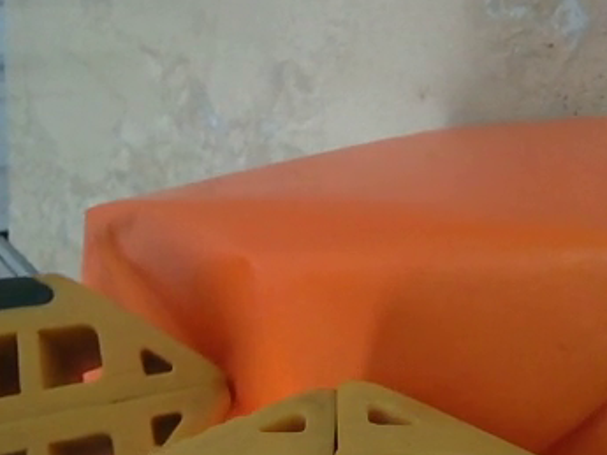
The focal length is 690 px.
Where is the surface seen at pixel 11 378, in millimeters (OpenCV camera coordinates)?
(-51, 26, 127)

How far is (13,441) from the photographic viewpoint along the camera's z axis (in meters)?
0.112

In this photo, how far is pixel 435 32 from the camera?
10.46 inches

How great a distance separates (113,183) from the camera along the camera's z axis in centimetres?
50.3

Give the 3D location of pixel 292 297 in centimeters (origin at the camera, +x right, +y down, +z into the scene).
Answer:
(-0.1, 1.0, 10.7)

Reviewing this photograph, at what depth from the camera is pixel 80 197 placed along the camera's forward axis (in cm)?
55.4

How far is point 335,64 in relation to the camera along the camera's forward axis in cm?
31.2

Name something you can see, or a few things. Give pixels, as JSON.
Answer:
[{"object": "paper", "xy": [535, 260]}]

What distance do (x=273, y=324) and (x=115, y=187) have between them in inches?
16.31

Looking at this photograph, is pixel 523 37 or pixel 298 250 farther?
pixel 523 37

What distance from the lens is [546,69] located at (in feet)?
0.766

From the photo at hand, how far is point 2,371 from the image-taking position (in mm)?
125

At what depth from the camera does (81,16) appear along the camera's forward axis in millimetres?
499

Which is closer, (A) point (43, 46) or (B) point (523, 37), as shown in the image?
(B) point (523, 37)

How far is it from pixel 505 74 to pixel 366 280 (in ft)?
0.573

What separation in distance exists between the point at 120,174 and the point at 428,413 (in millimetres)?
439

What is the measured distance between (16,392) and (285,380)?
5.0 cm

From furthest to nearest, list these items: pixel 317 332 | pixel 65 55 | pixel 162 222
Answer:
pixel 65 55, pixel 162 222, pixel 317 332
